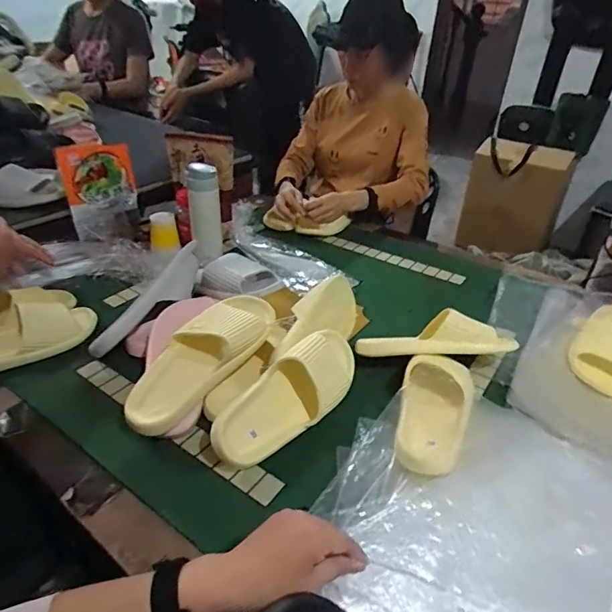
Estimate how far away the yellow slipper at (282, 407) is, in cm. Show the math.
Edges: (220, 459), (349, 345)
Physical size across the view: about 24.8 cm
Size in the image = sqrt((349 - 220)^2 + (459 - 345)^2) = 172 px
Focal length: about 470 px
Depth = focal length * physical size / size in the image = 470 * 24.8 / 172 = 67.8 cm
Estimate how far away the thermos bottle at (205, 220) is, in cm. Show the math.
Edges: (198, 162), (210, 262)
Physical size across the view: about 22.8 cm
Size in the image = sqrt((210 - 198)^2 + (262 - 162)^2) = 101 px
Depth = focal length * physical size / size in the image = 470 * 22.8 / 101 = 106.1 cm
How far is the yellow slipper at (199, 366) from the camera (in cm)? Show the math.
Edges: (250, 296), (134, 430)
Physical size across the view: about 26.5 cm
Size in the image = sqrt((250 - 134)^2 + (430 - 296)^2) = 177 px
Depth = focal length * physical size / size in the image = 470 * 26.5 / 177 = 70.4 cm
